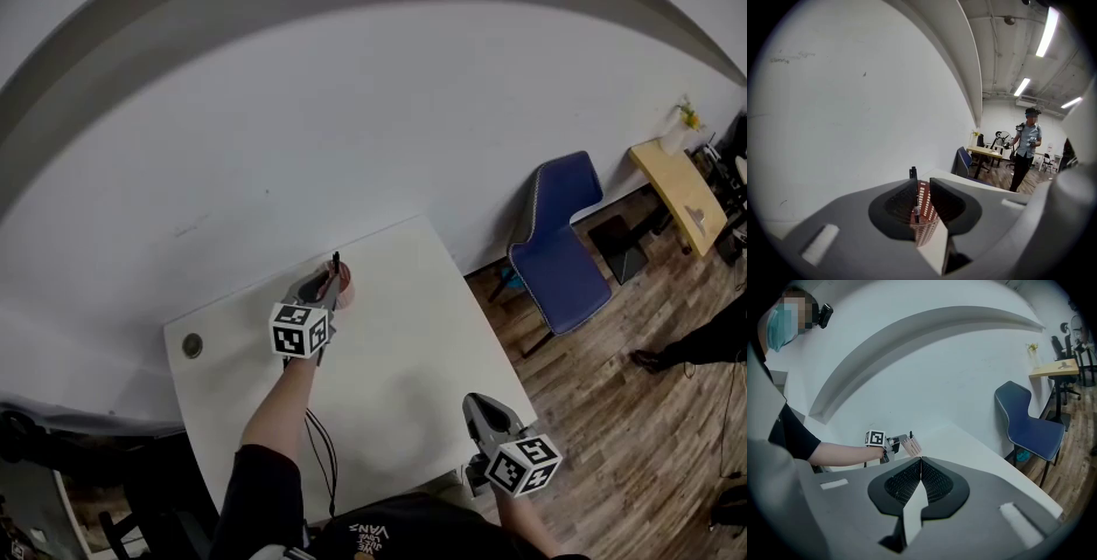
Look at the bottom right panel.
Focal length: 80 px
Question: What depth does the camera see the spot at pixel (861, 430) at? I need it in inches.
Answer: 22.5in.

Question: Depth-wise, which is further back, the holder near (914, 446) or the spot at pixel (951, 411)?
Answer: The spot at pixel (951, 411).

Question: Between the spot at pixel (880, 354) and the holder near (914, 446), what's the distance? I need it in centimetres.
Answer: 66.0cm.

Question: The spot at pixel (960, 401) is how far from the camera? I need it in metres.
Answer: 0.528m.

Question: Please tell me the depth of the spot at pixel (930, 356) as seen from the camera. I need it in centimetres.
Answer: 47.9cm.

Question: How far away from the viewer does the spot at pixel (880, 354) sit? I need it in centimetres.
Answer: 47.1cm.

